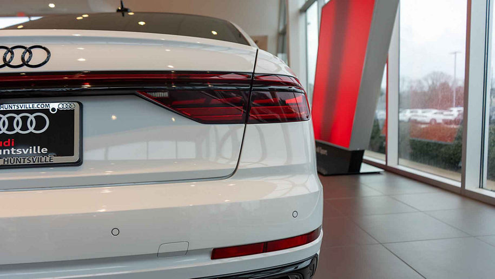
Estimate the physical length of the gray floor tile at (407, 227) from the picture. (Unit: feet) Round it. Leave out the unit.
2
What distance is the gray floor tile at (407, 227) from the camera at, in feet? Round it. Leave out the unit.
10
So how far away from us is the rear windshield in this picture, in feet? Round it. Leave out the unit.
6
